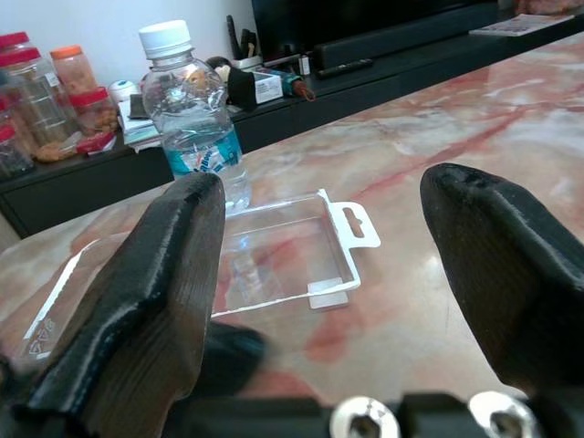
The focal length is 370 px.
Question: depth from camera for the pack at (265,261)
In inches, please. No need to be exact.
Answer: About 9 inches.

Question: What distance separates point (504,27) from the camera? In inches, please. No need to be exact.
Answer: That's 49 inches.

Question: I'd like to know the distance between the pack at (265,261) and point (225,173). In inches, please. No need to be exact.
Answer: Estimated: 3 inches.

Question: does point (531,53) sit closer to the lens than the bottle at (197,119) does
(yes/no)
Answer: no

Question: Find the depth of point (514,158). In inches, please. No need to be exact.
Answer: Point (514,158) sits about 11 inches away.

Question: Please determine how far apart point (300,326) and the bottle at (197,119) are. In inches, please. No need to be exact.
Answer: I'd say 6 inches.

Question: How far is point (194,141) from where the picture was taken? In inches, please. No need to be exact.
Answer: 9 inches, roughly.

